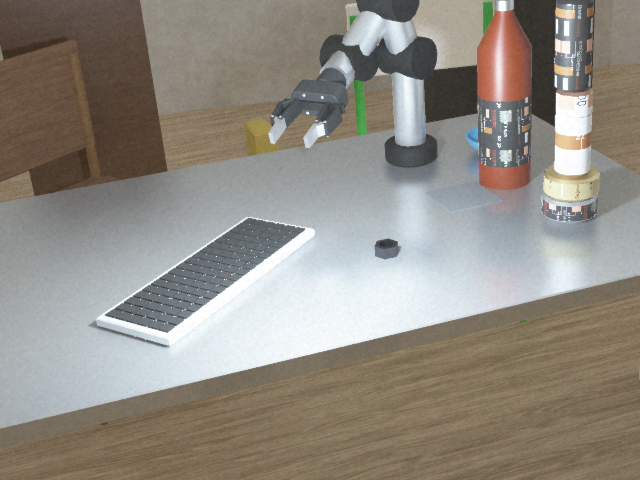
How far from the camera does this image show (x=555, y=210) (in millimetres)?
1507

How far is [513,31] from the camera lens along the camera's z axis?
1.55 meters

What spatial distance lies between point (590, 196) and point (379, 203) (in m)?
0.35

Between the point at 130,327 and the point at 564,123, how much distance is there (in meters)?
0.70

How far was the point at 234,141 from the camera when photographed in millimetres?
4330

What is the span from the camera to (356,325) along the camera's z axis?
128.7cm

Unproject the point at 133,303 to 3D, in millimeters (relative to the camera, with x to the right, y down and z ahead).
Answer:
(-260, 88, 1360)

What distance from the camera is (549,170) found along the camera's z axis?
5.007 feet

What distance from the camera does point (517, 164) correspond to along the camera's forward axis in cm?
163.0

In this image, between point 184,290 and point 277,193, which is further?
point 277,193

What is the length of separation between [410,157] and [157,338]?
2.196 feet

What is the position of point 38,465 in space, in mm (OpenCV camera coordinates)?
(-677, 542, 2348)

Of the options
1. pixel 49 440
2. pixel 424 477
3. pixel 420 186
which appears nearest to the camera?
pixel 420 186

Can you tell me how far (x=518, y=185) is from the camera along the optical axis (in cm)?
164.7

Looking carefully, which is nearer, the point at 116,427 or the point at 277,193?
the point at 277,193

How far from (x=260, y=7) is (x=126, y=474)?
9.353ft

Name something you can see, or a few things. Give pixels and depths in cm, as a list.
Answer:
- can (573,45): 140.5 cm

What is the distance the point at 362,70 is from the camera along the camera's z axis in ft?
5.61
